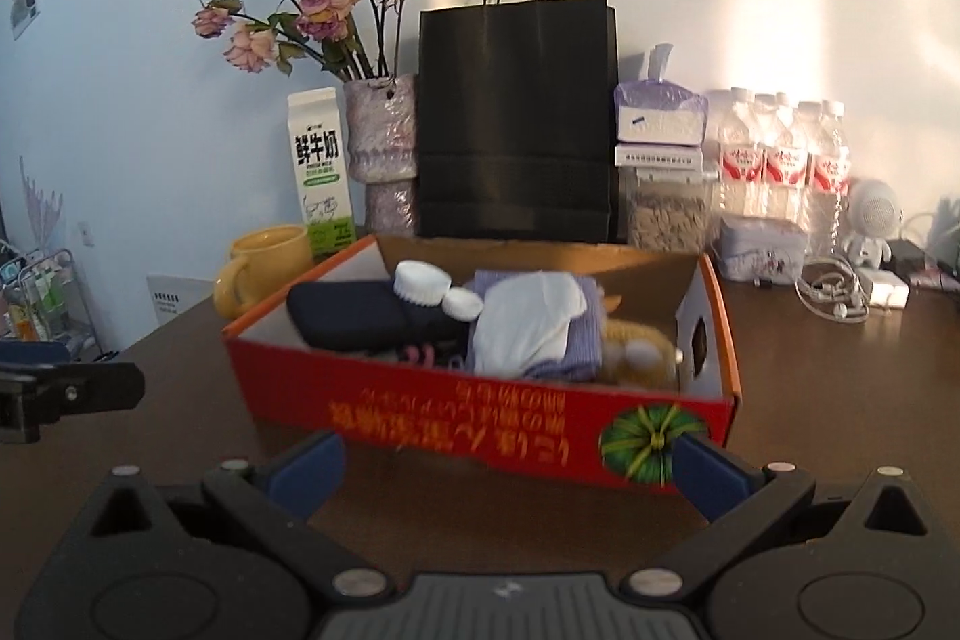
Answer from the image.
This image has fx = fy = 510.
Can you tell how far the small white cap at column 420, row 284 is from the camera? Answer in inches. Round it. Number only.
14
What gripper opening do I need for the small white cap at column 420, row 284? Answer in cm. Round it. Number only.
4
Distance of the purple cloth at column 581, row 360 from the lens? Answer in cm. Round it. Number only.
29
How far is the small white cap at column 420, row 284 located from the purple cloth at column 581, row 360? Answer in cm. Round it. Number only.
13
